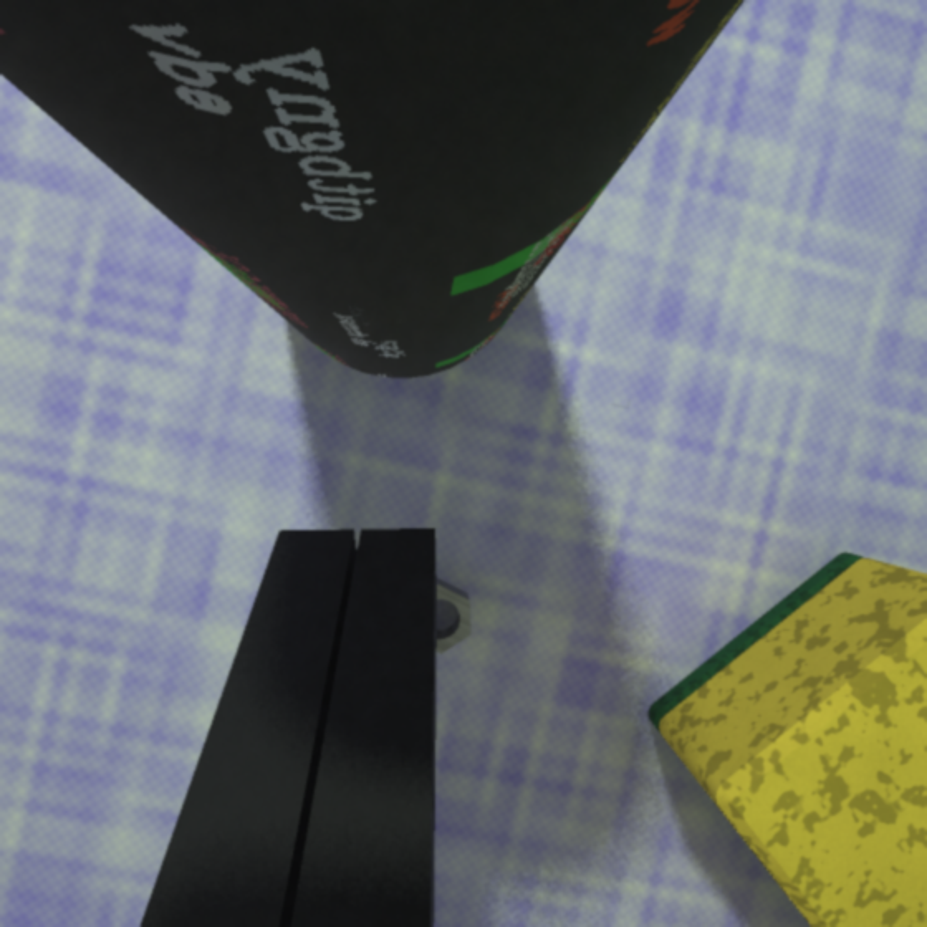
> Estimate the straight-line distance from the gripper tips to the nut. Answer in a sentence.
It measures 38 mm.
> what's the side-to-side gap from the fingers to the can
Tell me briefly.
11 mm right, more or less.
> Going 21 mm along the direction the fingers point: short of the spot at pixel column 383, row 505 still? Reply YES or NO.
YES
